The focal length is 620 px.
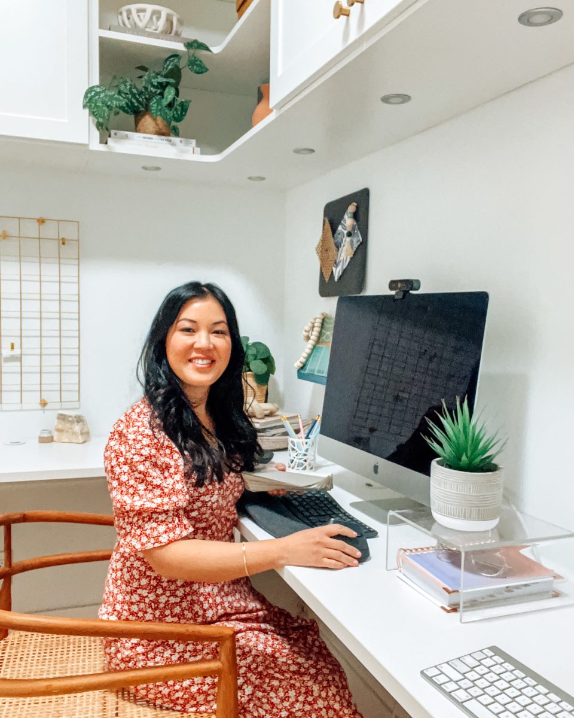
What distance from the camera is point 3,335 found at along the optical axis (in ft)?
7.20

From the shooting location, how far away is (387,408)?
1399 millimetres

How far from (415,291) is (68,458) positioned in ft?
3.83

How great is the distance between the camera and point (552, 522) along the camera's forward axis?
1.22 m

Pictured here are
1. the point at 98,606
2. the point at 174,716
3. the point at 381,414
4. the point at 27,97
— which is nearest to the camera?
the point at 174,716

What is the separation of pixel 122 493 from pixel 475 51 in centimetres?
105

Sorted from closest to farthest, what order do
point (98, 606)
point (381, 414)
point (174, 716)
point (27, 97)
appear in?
point (174, 716) → point (381, 414) → point (27, 97) → point (98, 606)

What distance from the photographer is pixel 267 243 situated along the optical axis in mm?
2516

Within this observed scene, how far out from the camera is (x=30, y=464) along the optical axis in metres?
1.83

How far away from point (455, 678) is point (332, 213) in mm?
1554

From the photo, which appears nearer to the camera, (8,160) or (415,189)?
(415,189)

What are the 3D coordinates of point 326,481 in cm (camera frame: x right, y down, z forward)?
(9, 29, 146)

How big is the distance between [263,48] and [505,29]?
3.60ft

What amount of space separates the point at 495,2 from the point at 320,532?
36.3 inches

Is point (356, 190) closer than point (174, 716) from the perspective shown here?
No

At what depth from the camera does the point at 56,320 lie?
2.25 meters

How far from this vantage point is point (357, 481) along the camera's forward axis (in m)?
1.69

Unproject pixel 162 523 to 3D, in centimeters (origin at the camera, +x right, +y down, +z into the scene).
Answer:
(-24, 31, 118)

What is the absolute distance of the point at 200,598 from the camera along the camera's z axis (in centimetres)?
131

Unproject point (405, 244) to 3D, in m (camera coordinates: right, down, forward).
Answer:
(0.32, -0.31, 1.69)

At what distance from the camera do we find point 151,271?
2.37 metres

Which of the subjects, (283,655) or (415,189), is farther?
(415,189)

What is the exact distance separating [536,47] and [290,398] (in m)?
1.63
